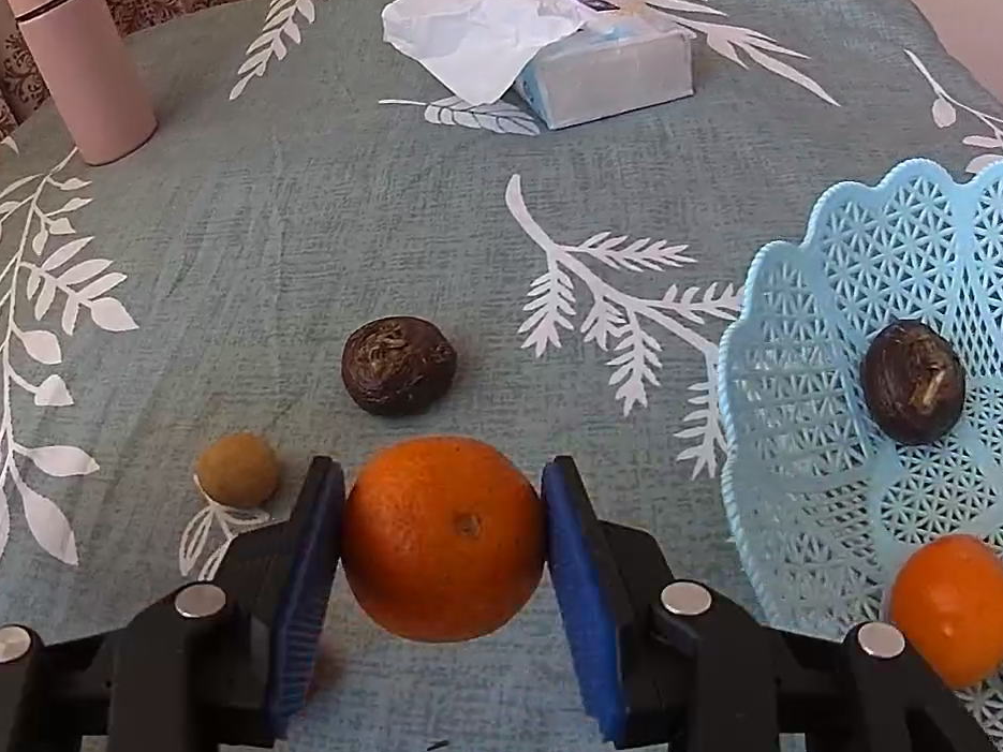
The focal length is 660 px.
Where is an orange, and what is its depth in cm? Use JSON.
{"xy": [441, 520], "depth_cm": 10.5}
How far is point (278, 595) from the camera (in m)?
0.078
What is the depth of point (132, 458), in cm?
23.4
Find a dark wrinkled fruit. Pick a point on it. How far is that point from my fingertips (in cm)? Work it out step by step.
Where the fingertips would meet: pixel (441, 494), depth: about 12.9 cm
Dark wrinkled fruit: pixel (399, 360), depth: about 21.9 cm
Ahead = object depth - fingertip depth = 21.9 - 12.9 = 9.0 cm
Right of the fingertips: about -1.3 cm
Down from the fingertips: about -2.0 cm
Total distance = sqrt(ahead^2 + right^2 + down^2) = sqrt(9.0^2 + (-1.3)^2 + (-2.0)^2) = 9.3 cm
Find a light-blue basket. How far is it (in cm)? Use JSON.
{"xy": [894, 260], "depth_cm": 18.9}
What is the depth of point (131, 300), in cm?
30.5
